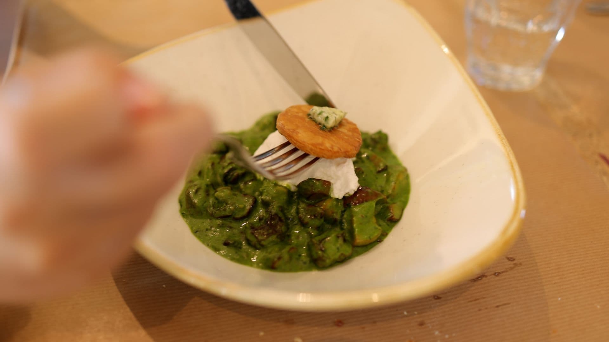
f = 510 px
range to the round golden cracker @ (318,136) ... 28.6 cm
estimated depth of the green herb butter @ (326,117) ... 29.9 cm
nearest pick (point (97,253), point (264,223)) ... point (97,253)
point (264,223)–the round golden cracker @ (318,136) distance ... 5.8 cm
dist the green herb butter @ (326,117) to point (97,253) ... 16.5 cm
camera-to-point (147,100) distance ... 16.9 cm
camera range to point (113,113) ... 16.1 cm
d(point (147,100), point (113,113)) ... 1.2 cm
